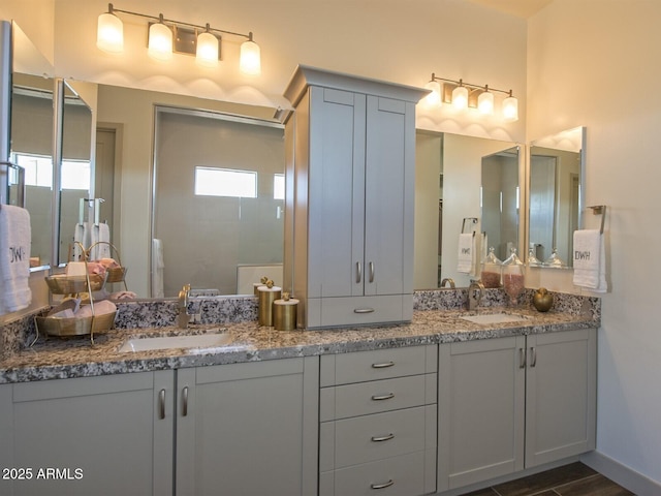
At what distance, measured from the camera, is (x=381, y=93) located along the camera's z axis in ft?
6.00

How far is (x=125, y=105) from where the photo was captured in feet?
5.72

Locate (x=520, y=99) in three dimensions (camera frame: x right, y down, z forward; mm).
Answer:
(1439, -1125, 2650)

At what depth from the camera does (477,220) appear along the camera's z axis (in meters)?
2.51

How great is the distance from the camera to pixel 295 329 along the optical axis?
1740mm

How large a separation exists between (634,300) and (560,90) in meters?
1.45

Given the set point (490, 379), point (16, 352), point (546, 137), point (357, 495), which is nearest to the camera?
point (16, 352)

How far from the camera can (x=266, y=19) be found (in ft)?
6.48

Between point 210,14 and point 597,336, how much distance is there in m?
2.88

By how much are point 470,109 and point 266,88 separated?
4.82 feet

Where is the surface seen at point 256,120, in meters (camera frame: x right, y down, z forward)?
(-0.41, -0.71, 1.95)

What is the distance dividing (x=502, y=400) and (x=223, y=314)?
1.54 meters

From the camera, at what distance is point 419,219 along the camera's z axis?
2.31 meters

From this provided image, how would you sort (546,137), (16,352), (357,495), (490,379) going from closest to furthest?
(16,352) < (357,495) < (490,379) < (546,137)

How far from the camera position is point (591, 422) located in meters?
2.07

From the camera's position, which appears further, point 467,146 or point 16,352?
point 467,146

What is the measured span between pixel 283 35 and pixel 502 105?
64.9 inches

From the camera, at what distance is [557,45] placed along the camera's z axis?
95.0 inches

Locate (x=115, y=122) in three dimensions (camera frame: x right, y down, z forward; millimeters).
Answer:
(-1069, -623, 1733)

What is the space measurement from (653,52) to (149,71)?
2.65 metres

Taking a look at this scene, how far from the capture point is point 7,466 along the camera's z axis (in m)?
1.14

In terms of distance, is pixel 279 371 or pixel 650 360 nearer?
pixel 279 371

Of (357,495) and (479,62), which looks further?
(479,62)
